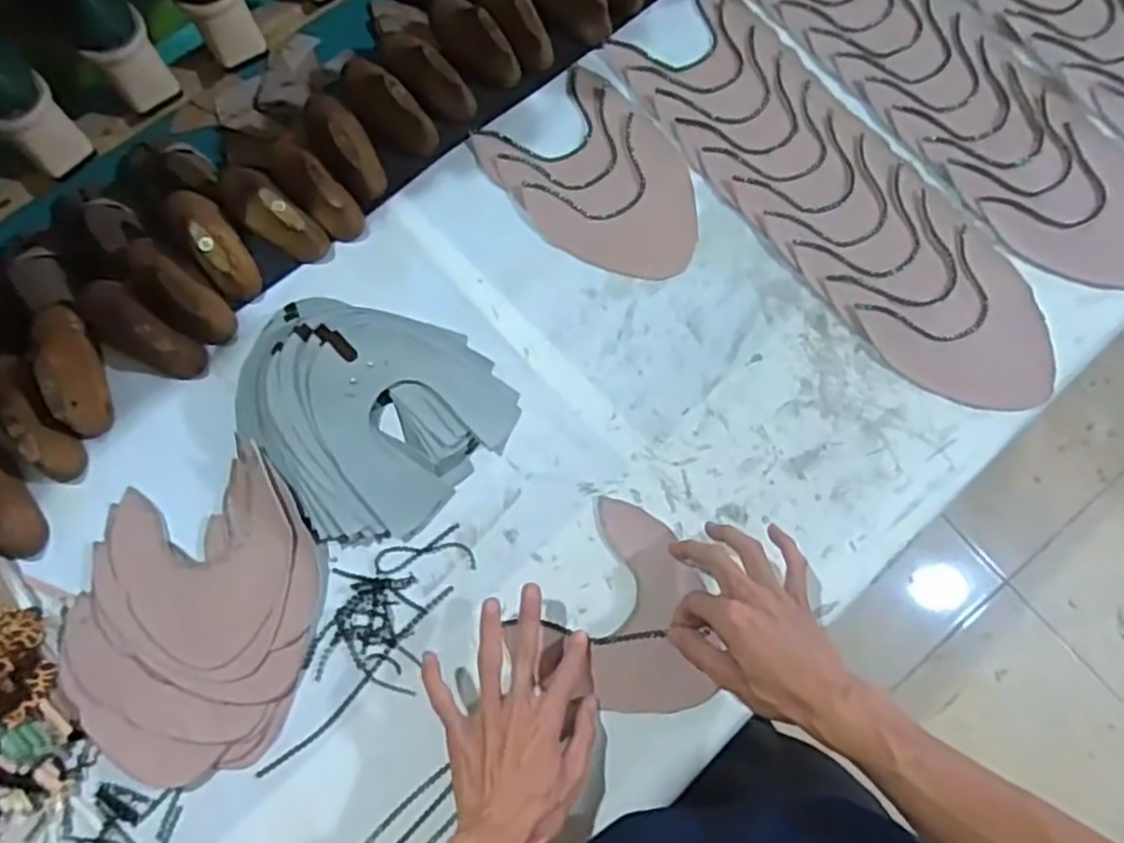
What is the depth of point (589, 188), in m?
0.73
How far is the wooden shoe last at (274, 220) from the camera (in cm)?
71.0
